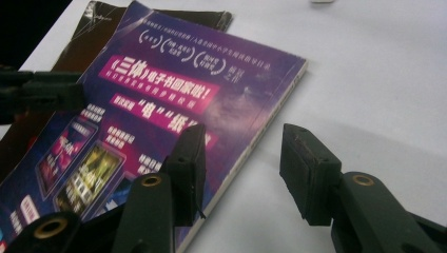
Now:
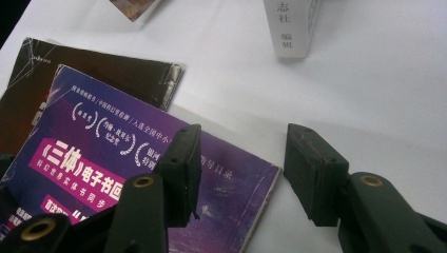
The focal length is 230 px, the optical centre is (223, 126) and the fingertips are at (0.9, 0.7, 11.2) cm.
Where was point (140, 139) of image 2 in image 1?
[199, 50]
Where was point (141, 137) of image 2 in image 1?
[200, 48]
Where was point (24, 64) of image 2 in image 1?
[87, 22]
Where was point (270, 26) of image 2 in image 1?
out of view
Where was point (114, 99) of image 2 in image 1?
[178, 26]
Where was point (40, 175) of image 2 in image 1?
[109, 82]
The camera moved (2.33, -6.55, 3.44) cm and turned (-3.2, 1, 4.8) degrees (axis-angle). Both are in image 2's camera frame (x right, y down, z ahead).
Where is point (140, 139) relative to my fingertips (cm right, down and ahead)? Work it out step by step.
Match in image 1: (199, 50)
Lens distortion: small
Corrected for the turn = (199, 50) rotated by (3.2, -1, -4.8) degrees = (187, 38)
Parallax in y = 38 − 139 = -101 px
Pixels from centre = 38 − 126 = -88 px
Depth = (focal length × move down − pixels from centre × move ahead) / parallax = (230 × (-6.55) − (-88) × 3.44) / (-101) = (-1506.5 − (-302.72)) / (-101) = -1203.78 / (-101) = 11.9 cm
Right of the camera = (x − centre x) × depth / focal length = (140 − 223) × 11.9 / 230 = -4.3 cm
Down from the camera = (y − centre y) × depth / focal length = (139 − 126) × 11.9 / 230 = 0.7 cm
Offset = (right, down, depth) − fingertips = (-4.3, 0.7, 11.9) − (0.9, 0.7, 11.2) = (-5.2, 0.0, 0.7) cm
Is that point where the fingertips would close? no
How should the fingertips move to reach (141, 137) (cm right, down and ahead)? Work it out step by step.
Match in image 1: (200, 48)
Lens distortion: small
Corrected for the turn = (200, 48) rotated by (3.2, -1, -4.8) degrees = (188, 36)
Parallax in y = 36 − 137 = -101 px
Pixels from centre = 36 − 126 = -90 px
Depth = (focal length × move down − pixels from centre × move ahead) / parallax = (230 × (-6.55) − (-90) × 3.44) / (-101) = (-1506.5 − (-309.6)) / (-101) = -1196.9 / (-101) = 11.9 cm
Right of the camera = (x − centre x) × depth / focal length = (141 − 223) × 11.9 / 230 = -4.2 cm
Down from the camera = (y − centre y) × depth / focal length = (137 − 126) × 11.9 / 230 = 0.6 cm
Offset = (right, down, depth) − fingertips = (-4.2, 0.6, 11.9) − (0.9, 0.7, 11.2) = (-5.1, -0.1, 0.7) cm
Is that point where the fingertips would close? no
